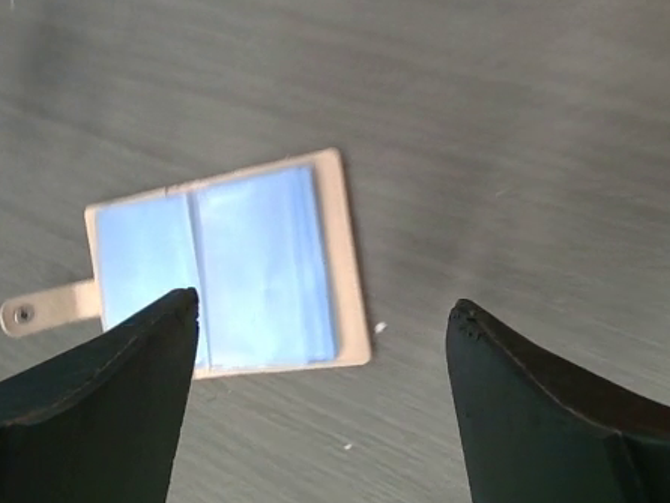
Measured in 3D, the distance from pixel column 382, row 424 to pixel column 235, row 280 is 10.1 cm.
The camera's distance to pixel column 83, row 138 comes out to 34.2 cm.
The picture puts pixel column 428, row 147 at a depth of 26.8 cm.
The camera depth at pixel column 382, row 424 is 28.2 cm.
Seen from the camera, pixel column 181, row 0 lies at a depth of 31.3 cm.
